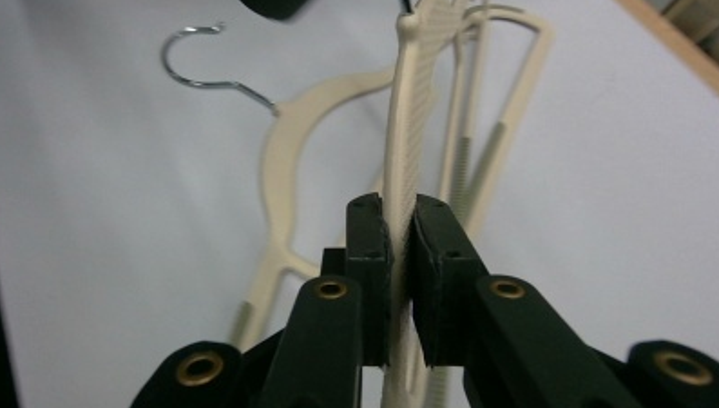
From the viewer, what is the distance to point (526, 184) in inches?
9.40

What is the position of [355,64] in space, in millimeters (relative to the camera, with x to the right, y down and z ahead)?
(-2, -91, 255)

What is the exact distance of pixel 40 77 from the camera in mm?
199

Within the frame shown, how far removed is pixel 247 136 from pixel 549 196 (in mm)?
181

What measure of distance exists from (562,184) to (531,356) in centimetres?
21.8

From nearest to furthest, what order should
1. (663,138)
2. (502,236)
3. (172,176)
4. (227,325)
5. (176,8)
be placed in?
(227,325)
(172,176)
(502,236)
(176,8)
(663,138)

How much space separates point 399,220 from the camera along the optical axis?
92mm

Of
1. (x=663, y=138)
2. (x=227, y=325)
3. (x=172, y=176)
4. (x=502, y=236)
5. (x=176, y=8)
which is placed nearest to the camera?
(x=227, y=325)

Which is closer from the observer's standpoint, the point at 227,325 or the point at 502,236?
the point at 227,325

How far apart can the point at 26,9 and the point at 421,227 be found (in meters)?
0.26

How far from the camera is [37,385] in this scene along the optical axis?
140mm

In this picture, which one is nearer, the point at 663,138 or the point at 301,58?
the point at 301,58

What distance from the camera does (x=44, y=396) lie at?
13.9 centimetres

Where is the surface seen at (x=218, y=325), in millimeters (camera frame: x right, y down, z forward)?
(-59, 50, 162)

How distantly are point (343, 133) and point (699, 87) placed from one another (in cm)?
32.5

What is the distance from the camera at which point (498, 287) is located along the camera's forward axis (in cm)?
7.3

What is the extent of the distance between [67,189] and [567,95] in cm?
31.7

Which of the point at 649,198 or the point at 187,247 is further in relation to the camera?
the point at 649,198

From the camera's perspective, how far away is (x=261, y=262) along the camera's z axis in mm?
177

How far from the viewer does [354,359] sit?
0.184 ft

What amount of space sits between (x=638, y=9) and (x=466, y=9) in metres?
0.25

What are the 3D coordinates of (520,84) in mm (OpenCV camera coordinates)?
(115, -85, 280)

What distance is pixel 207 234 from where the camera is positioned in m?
0.18
